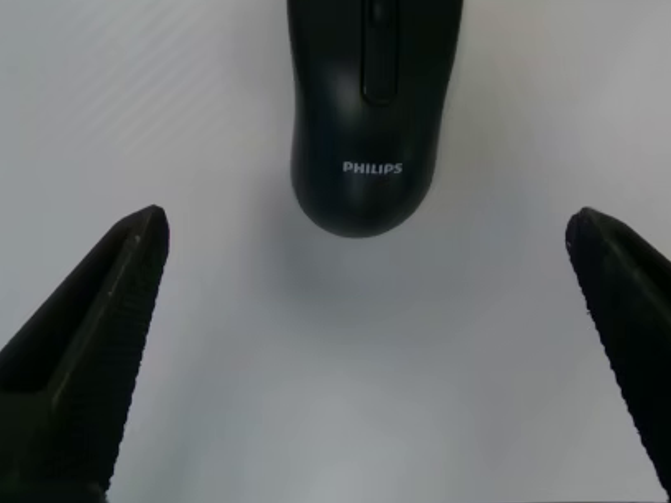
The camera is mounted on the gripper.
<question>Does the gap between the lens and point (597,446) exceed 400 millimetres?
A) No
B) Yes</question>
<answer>A</answer>
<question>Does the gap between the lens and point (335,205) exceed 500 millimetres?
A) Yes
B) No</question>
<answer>B</answer>
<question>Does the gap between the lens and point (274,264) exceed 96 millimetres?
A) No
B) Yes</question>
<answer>B</answer>
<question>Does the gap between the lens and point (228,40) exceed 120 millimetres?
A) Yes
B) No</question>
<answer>A</answer>
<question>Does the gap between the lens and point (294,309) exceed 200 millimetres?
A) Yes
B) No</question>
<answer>A</answer>
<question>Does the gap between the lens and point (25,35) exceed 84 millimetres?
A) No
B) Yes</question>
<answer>B</answer>
